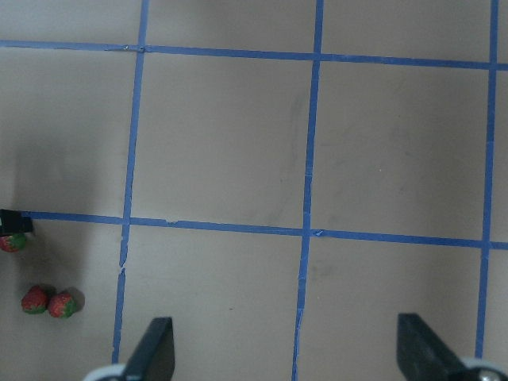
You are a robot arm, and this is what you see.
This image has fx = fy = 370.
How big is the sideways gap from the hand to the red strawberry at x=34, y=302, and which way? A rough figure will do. 30 cm left
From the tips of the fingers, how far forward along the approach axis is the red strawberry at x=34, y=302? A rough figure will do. roughly 30 cm
